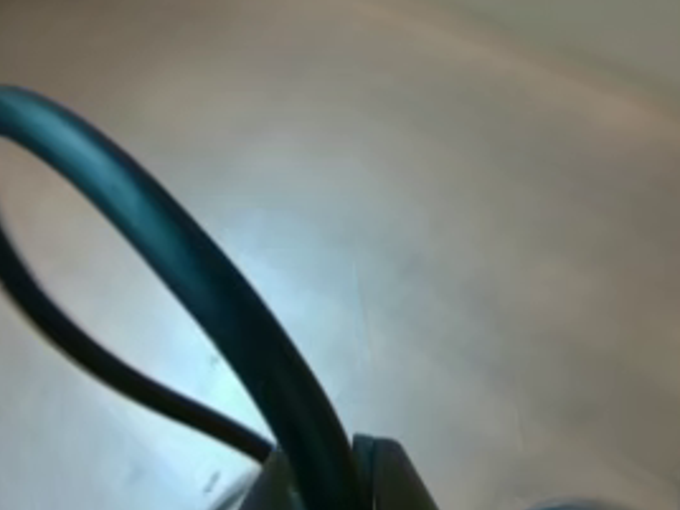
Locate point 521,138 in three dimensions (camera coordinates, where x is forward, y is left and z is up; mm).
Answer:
(560, -125, 81)

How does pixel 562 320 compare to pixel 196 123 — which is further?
pixel 196 123

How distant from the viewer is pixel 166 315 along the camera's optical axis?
54.1 cm

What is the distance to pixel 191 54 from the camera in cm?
67.8

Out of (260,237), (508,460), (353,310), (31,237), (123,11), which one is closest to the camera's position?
(508,460)

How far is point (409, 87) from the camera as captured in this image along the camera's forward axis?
606 mm

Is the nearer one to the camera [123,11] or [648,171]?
[648,171]

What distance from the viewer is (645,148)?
1.757 feet

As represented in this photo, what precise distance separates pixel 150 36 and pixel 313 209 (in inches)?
10.05

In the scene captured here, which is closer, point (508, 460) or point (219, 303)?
point (219, 303)

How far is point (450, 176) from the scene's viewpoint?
0.555 metres

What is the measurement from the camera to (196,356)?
52.0 cm

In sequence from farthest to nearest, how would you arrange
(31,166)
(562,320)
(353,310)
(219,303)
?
1. (31,166)
2. (353,310)
3. (562,320)
4. (219,303)

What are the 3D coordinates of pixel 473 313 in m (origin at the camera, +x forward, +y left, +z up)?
(0.498, -0.080, -0.034)

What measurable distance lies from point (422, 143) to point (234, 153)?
14.0 centimetres

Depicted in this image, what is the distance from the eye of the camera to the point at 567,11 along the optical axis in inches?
21.95

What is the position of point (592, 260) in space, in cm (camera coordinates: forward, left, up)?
(50.1, -15.3, -0.2)

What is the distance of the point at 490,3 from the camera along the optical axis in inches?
23.76

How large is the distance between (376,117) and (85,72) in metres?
0.269

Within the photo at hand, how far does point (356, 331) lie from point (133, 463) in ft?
0.495

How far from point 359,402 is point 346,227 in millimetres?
123

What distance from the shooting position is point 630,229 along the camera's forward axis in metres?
0.506

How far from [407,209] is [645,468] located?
8.40 inches
